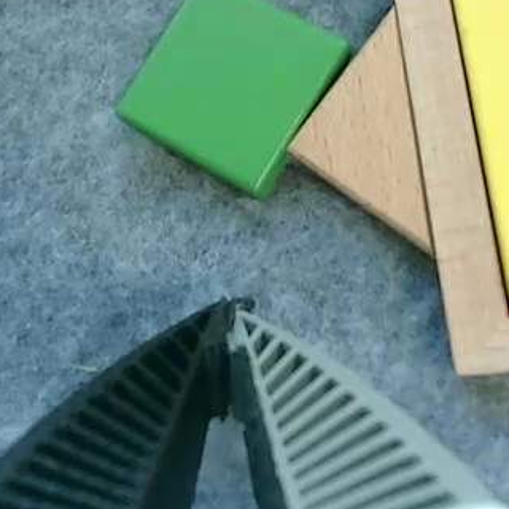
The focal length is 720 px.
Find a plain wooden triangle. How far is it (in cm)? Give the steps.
Pixel: (368, 135)
Edge pixels: (288, 151), (412, 131)
Span in pixels = √((412 - 288)² + (151 - 131)²) = 126 px
Physical span ≈ 2.4 cm
Distance from the camera = focal length · physical span / span in pixels = 720 · 2.4 / 126 = 13.7 cm
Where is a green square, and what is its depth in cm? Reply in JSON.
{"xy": [233, 78], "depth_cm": 14.5}
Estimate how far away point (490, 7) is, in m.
0.134
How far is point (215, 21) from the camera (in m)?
0.148
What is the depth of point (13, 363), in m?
0.159
